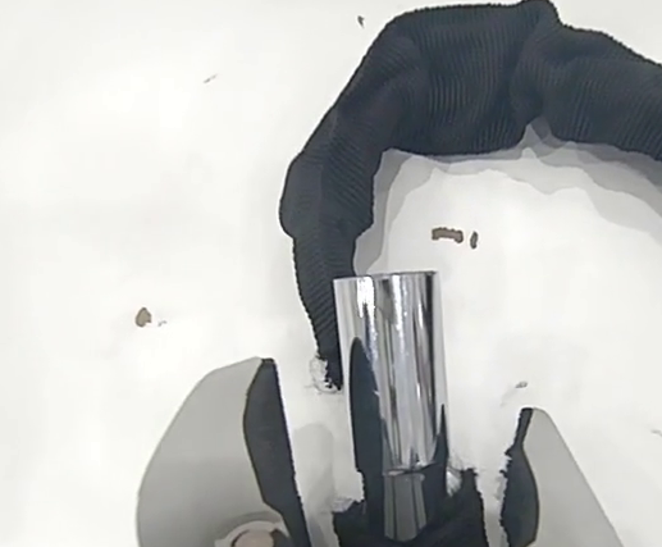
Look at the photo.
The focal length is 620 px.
Subtracting the depth of the surface at [395, 245] from that of the surface at [63, 81] gives 6 cm.
In camera coordinates, the surface at [535, 179] has a depth of 16 cm.
Measured from the camera, the farther of the surface at [561, 86] and the surface at [642, 1] is the surface at [642, 1].
